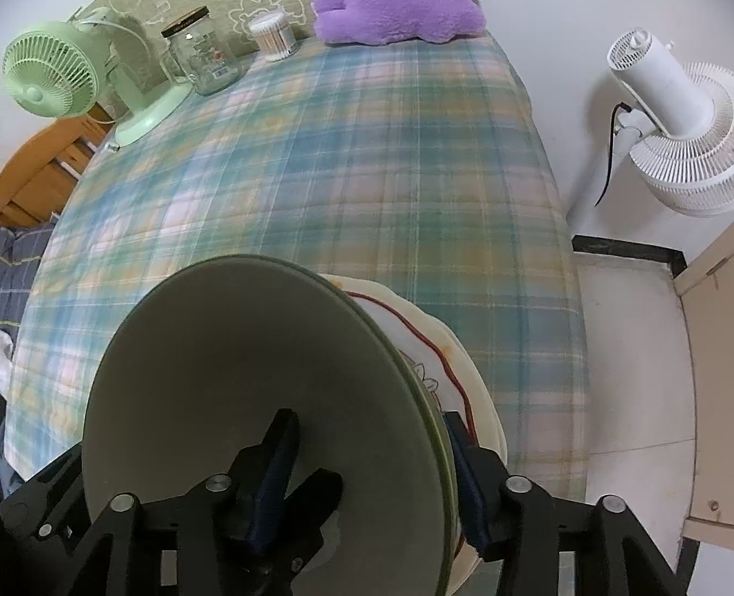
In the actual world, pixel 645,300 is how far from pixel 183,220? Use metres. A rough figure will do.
1.25

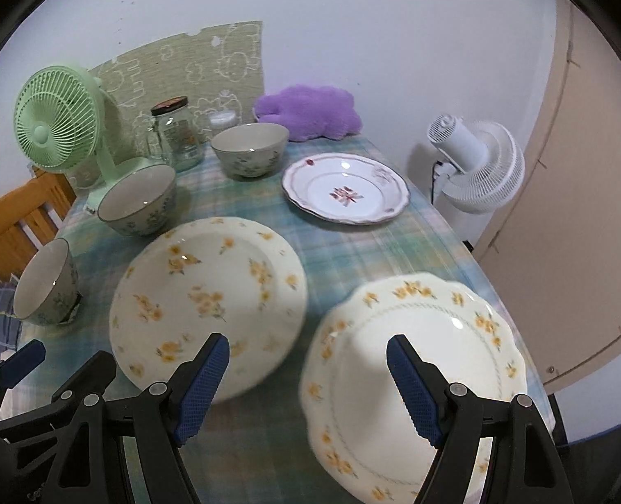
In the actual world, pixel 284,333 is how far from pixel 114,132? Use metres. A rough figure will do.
0.60

